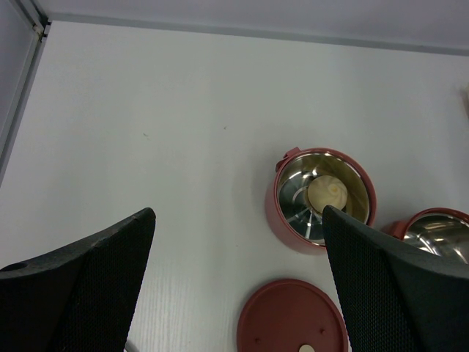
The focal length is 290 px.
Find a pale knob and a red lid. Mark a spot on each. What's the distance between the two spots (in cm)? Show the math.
Pale knob: pixel (326, 190), depth ≈ 41.5 cm
Red lid: pixel (289, 317), depth ≈ 38.3 cm
Gap in the image plane ≈ 17.9 cm
Depth gap = 41.5 − 38.3 = 3.2 cm
Distance = √(gap in the image plane² + depth gap²) = √(17.9² + 3.2²) = 18.2 cm
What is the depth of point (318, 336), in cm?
37.7
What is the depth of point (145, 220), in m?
0.134
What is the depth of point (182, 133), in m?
0.469
